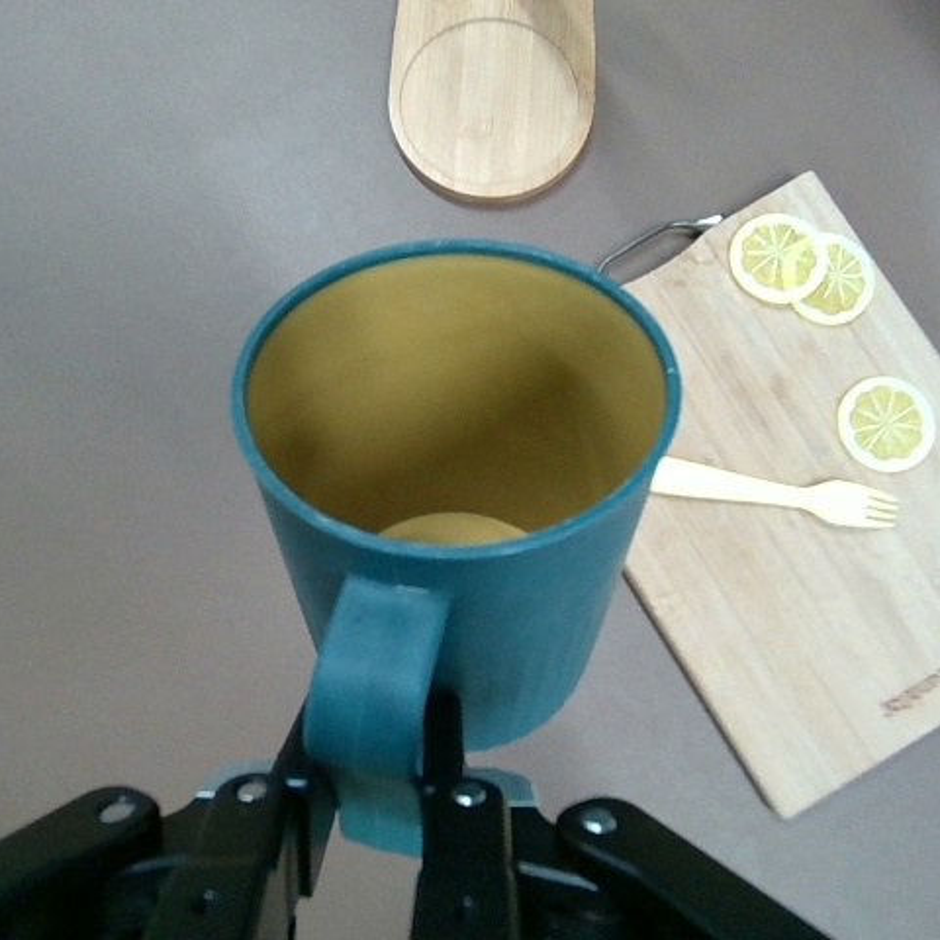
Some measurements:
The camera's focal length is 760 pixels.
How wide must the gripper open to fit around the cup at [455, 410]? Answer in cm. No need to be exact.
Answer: 7
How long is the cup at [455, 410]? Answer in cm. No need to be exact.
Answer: 11
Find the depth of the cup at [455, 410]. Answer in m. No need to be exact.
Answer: 0.19
